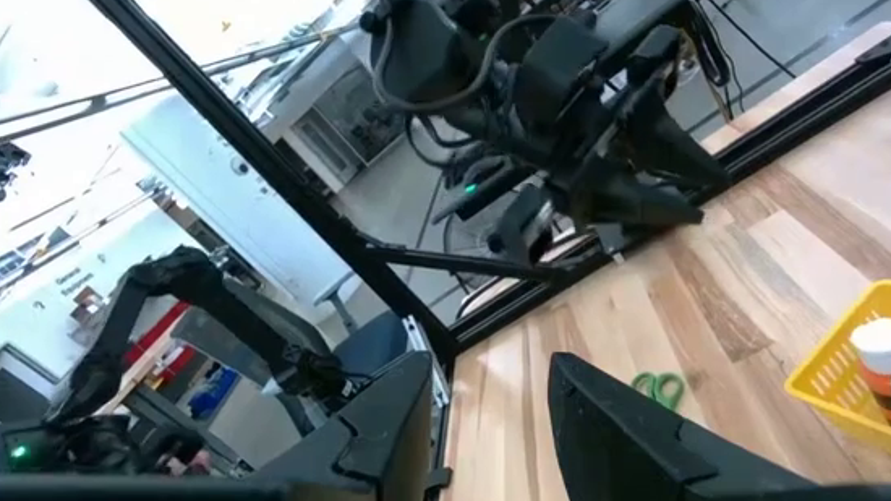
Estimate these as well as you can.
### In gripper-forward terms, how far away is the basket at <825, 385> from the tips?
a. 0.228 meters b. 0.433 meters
a

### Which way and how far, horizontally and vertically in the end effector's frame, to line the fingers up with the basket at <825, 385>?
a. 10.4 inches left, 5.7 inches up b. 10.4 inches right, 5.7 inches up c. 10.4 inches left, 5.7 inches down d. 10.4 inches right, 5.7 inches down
d

